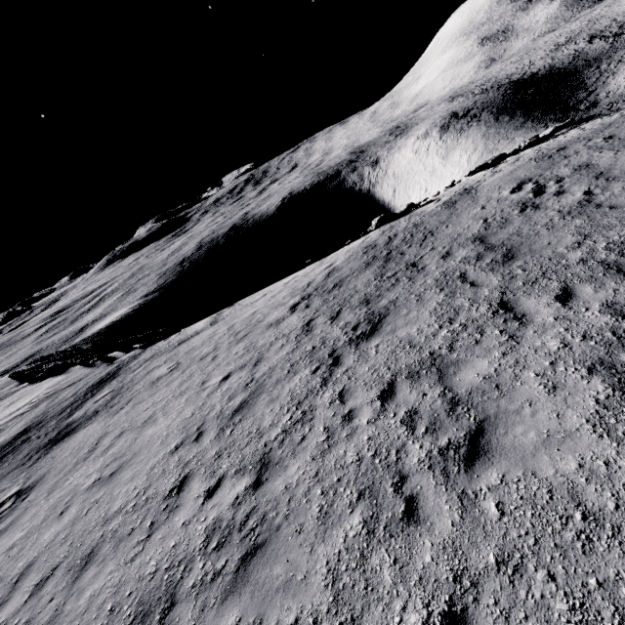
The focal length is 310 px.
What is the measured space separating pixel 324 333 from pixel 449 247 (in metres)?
5.17

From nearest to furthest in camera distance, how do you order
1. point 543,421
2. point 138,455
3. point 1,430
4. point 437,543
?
point 437,543, point 543,421, point 138,455, point 1,430

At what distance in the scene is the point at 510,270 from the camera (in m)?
7.94

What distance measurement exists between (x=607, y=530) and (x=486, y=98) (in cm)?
9315

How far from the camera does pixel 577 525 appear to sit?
352 centimetres

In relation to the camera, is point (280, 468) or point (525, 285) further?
point (525, 285)

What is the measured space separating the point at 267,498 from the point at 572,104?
258 ft

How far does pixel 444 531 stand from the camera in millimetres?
4043

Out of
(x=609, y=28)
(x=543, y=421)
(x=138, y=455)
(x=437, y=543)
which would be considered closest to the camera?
(x=437, y=543)

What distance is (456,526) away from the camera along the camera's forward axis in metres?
4.03

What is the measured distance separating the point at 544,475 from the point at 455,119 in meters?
86.1

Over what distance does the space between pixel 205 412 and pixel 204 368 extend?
9.26 feet

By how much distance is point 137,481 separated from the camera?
7859mm

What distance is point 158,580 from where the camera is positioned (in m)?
5.35

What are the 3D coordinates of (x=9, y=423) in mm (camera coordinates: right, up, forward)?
(-17041, -6229, 17562)

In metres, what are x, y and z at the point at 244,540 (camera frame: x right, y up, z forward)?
(-1.14, -3.81, 5.23)

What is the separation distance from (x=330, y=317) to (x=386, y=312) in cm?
202

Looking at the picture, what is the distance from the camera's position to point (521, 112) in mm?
60344

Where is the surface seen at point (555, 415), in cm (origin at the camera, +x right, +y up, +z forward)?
(356, -151, 459)

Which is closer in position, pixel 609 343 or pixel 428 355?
pixel 609 343

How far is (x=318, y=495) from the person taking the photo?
5.28m

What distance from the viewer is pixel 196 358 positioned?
12.7 metres
